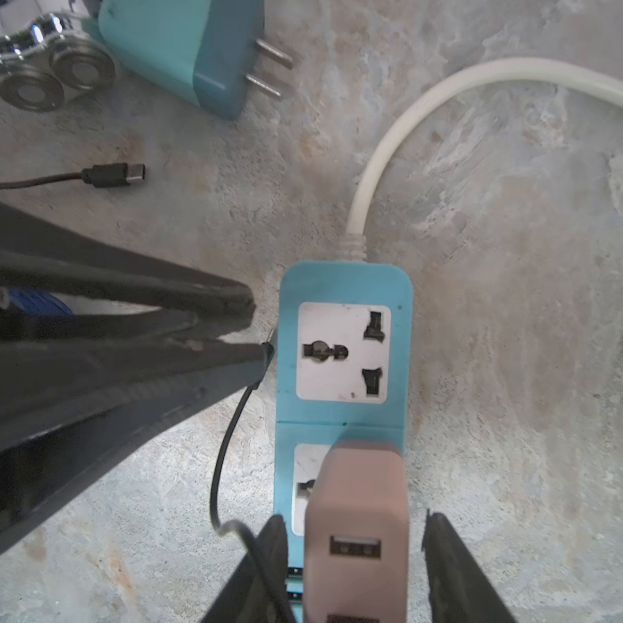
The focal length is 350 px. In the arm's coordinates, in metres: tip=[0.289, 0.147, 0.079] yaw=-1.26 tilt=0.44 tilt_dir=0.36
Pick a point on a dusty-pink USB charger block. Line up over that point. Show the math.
Dusty-pink USB charger block: at (358, 496)
Spot straight below the gripper: (357, 530)
Gap right in the picture: about 0.001 m
Gap up in the picture: about 0.012 m
Picture right, in the arm's axes = (cos(yaw), sin(yaw)) = (cos(-1.26), sin(-1.26)) = (0.306, -0.952)
Picture up, in the arm's axes = (-sin(yaw), cos(yaw)) = (0.952, 0.306)
Move = gap right * picture right + gap up * picture up = 0.001 * (0.306, -0.952) + 0.012 * (0.952, 0.306) = (0.012, 0.003) m
Goal = tip + move = (0.289, 0.147) + (0.012, 0.003) = (0.301, 0.150) m
Length of the move = sqrt(0.012^2 + 0.003^2) = 0.012 m
Lined up before moving (within 0.02 m)? 0.012 < 0.02, so yes
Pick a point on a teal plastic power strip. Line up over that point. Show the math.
Teal plastic power strip: at (343, 286)
Spot straight below the gripper: (357, 530)
Gap right in the picture: about -0.006 m
Gap up in the picture: about 0.064 m
Picture right, in the arm's axes = (cos(yaw), sin(yaw)) = (cos(-1.26), sin(-1.26)) = (0.306, -0.952)
Picture up, in the arm's axes = (-sin(yaw), cos(yaw)) = (0.952, 0.306)
Move = gap right * picture right + gap up * picture up = -0.006 * (0.306, -0.952) + 0.064 * (0.952, 0.306) = (0.059, 0.025) m
Goal = tip + move = (0.289, 0.147) + (0.059, 0.025) = (0.348, 0.172) m
Length of the move = sqrt(0.059^2 + 0.025^2) = 0.064 m
Lined up before moving (within 0.02 m)? 0.064 >= 0.02, so no
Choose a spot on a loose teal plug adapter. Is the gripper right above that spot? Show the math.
Loose teal plug adapter: at (190, 48)
Spot straight below the gripper: (357, 530)
Gap right in the picture: about -0.060 m
Gap up in the picture: about 0.142 m
Picture right, in the arm's axes = (cos(yaw), sin(yaw)) = (cos(-1.26), sin(-1.26)) = (0.306, -0.952)
Picture up, in the arm's axes = (-sin(yaw), cos(yaw)) = (0.952, 0.306)
Move = gap right * picture right + gap up * picture up = -0.060 * (0.306, -0.952) + 0.142 * (0.952, 0.306) = (0.117, 0.101) m
Goal = tip + move = (0.289, 0.147) + (0.117, 0.101) = (0.406, 0.248) m
Length of the move = sqrt(0.117^2 + 0.101^2) = 0.155 m
Lined up (within 0.02 m)? 0.155 >= 0.02, so no
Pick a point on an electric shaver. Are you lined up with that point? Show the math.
Electric shaver: at (28, 76)
Spot straight below the gripper: (357, 530)
Gap right in the picture: about -0.124 m
Gap up in the picture: about 0.137 m
Picture right, in the arm's axes = (cos(yaw), sin(yaw)) = (cos(-1.26), sin(-1.26)) = (0.306, -0.952)
Picture up, in the arm's axes = (-sin(yaw), cos(yaw)) = (0.952, 0.306)
Move = gap right * picture right + gap up * picture up = -0.124 * (0.306, -0.952) + 0.137 * (0.952, 0.306) = (0.092, 0.160) m
Goal = tip + move = (0.289, 0.147) + (0.092, 0.160) = (0.381, 0.307) m
Length of the move = sqrt(0.092^2 + 0.160^2) = 0.185 m
Lined up (within 0.02 m)? 0.185 >= 0.02, so no
